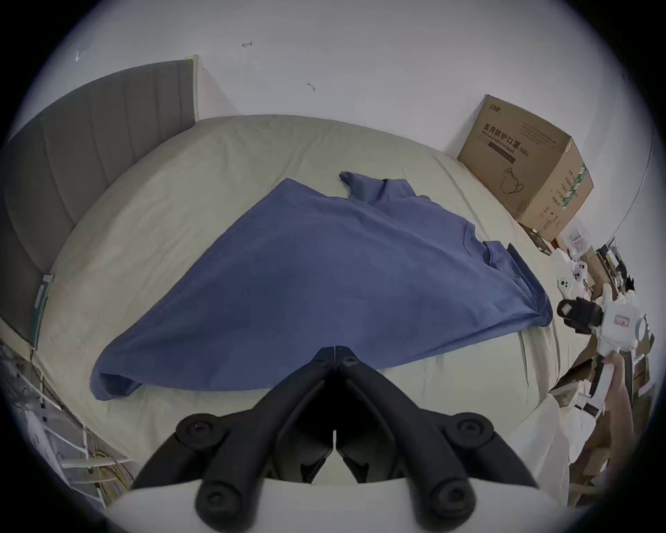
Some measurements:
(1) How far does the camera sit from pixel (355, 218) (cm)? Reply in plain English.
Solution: From the viewpoint of this photo, pixel (355, 218) is 29.3 centimetres away.
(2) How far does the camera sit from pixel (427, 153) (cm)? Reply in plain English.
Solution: From the viewpoint of this photo, pixel (427, 153) is 75.8 centimetres away.
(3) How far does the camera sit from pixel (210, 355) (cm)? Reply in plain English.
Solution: From the viewpoint of this photo, pixel (210, 355) is 15.1 centimetres away.
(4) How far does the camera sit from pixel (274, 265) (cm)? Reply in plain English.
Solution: From the viewpoint of this photo, pixel (274, 265) is 22.4 centimetres away.
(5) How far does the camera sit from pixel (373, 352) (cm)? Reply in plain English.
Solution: From the viewpoint of this photo, pixel (373, 352) is 18.8 centimetres away.
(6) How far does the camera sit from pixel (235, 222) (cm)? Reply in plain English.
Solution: From the viewpoint of this photo, pixel (235, 222) is 26.0 centimetres away.
